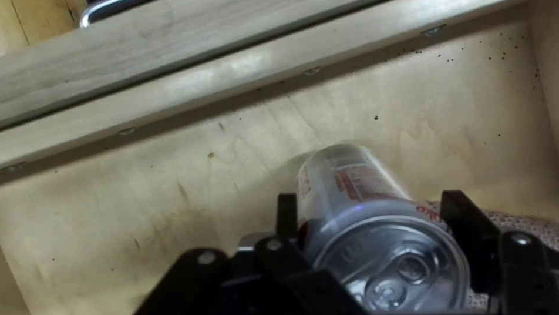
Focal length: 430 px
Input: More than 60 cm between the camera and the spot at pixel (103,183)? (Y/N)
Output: N
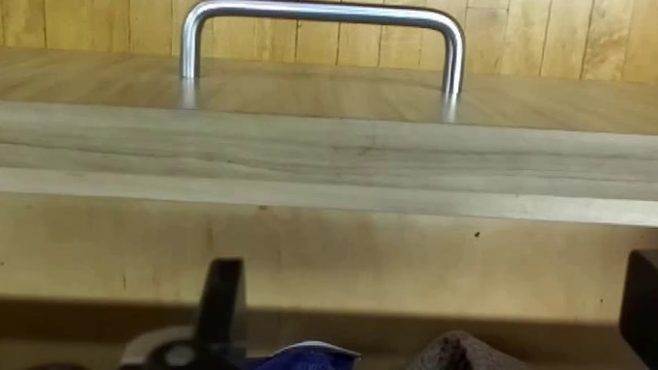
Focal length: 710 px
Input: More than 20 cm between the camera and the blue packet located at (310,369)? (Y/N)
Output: Y
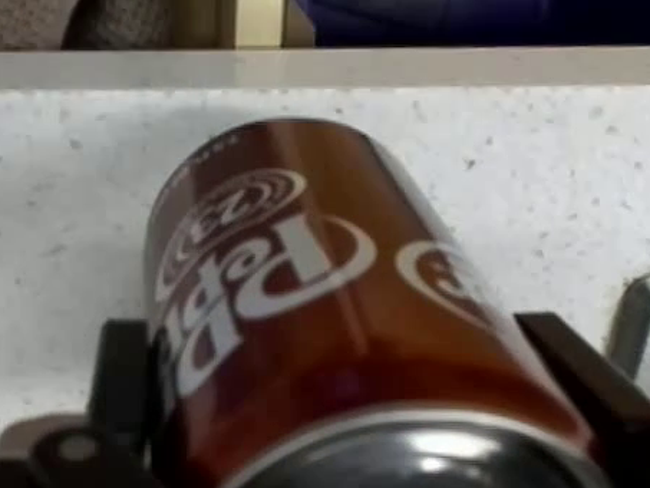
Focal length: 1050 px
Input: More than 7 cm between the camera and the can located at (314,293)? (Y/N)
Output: Y
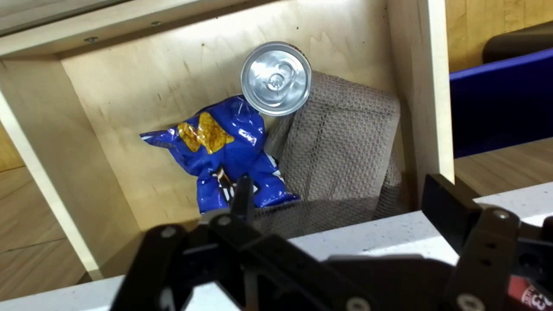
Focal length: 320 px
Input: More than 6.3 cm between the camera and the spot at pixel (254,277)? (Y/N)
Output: Y
